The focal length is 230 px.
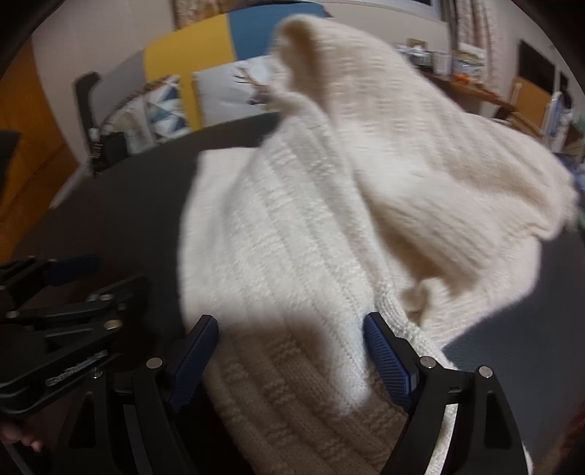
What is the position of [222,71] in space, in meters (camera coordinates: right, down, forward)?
(-0.237, -0.666, 0.590)

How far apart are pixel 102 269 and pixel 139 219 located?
0.077 meters

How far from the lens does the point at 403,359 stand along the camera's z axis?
0.074 m

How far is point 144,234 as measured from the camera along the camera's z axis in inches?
8.29

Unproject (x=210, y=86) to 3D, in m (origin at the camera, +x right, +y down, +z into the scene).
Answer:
(-0.280, -0.607, 0.610)

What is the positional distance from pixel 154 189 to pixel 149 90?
76.3cm

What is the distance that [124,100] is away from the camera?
2.087 ft

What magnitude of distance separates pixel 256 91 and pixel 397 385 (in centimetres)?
82.6

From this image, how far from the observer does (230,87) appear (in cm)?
60.6

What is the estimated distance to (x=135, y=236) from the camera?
213 millimetres

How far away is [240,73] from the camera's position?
0.588 m

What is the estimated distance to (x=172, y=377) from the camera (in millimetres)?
67

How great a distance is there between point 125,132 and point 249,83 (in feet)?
1.790

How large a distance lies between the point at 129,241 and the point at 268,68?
744mm

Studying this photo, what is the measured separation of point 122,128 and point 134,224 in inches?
32.02

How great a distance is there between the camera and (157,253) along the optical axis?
0.616 ft

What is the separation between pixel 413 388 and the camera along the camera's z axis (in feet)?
0.206

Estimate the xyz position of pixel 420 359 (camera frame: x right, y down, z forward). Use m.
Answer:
(0.053, 0.042, 0.072)
